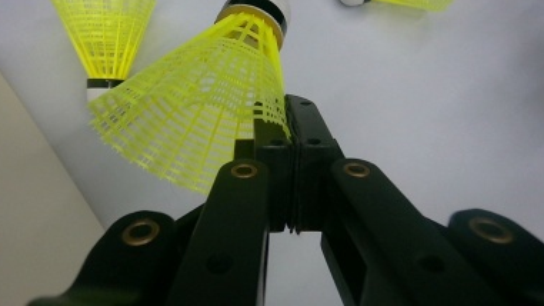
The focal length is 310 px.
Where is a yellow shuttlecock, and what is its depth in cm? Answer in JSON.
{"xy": [103, 5], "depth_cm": 18.1}
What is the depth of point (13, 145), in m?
0.194
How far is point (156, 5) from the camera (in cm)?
24.0
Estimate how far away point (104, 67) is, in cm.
19.6
